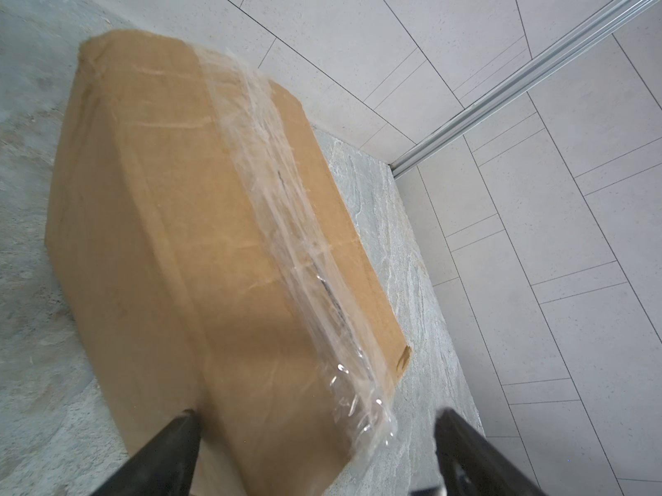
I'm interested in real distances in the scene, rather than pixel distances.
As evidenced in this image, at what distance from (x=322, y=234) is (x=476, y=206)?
636mm

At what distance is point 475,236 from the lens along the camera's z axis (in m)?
0.67

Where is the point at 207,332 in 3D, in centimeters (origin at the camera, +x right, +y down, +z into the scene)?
(-4.1, 2.6, 8.8)

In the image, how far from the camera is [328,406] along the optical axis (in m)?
0.11

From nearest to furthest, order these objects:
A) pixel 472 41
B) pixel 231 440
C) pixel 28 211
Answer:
1. pixel 231 440
2. pixel 28 211
3. pixel 472 41

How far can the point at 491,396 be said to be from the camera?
2.057ft

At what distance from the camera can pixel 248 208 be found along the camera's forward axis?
0.12 metres

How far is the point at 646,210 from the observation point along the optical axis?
50.9 cm

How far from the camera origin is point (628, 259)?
51.7cm

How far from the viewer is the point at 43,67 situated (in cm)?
23.4

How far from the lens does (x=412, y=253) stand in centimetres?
64.8

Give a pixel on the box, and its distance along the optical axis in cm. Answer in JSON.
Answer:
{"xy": [198, 240], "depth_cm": 9.9}

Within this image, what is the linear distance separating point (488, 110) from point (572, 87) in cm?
13.8

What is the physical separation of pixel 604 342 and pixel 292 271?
0.67 metres

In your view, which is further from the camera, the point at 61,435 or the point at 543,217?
the point at 543,217

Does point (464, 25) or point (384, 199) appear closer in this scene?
point (464, 25)

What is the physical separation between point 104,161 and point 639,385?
767 millimetres

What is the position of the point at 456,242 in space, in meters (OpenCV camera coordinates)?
(0.306, -0.010, 0.699)
